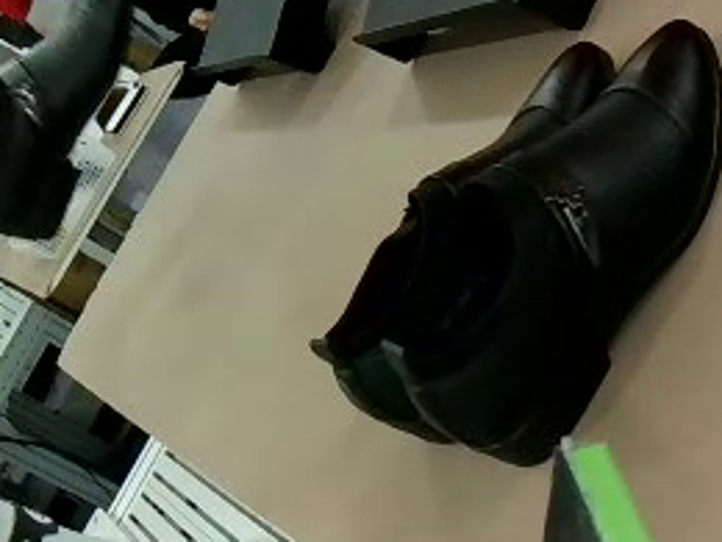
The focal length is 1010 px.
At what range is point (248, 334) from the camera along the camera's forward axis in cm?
85.7

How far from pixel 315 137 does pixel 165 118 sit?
4.010ft

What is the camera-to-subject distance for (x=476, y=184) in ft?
1.67

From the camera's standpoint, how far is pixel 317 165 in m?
0.93

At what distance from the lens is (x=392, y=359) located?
503mm

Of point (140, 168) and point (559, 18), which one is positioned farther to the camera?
point (140, 168)

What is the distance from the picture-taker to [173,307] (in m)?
1.02

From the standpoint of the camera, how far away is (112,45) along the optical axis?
82.3 centimetres

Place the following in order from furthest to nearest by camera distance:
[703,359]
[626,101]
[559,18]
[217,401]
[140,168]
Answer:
[140,168], [217,401], [559,18], [626,101], [703,359]

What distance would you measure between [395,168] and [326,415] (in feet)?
0.72

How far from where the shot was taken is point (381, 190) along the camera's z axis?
813mm

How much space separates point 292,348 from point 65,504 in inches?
61.15

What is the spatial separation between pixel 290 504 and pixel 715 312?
32.6 centimetres

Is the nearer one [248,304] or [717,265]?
[717,265]

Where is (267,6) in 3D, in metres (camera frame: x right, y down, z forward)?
(-0.096, -0.280, 1.042)

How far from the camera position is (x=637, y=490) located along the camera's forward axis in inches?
18.28

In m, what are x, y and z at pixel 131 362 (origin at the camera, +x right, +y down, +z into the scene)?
(-0.236, 0.097, 1.025)

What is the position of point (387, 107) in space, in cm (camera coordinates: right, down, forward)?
(2.5, -14.5, 88.7)

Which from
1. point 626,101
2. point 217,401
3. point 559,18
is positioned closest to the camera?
point 626,101

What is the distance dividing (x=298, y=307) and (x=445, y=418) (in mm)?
338

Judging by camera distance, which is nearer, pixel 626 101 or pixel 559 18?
pixel 626 101

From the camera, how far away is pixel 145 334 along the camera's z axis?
1.04 m

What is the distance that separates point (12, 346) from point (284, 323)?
1346mm
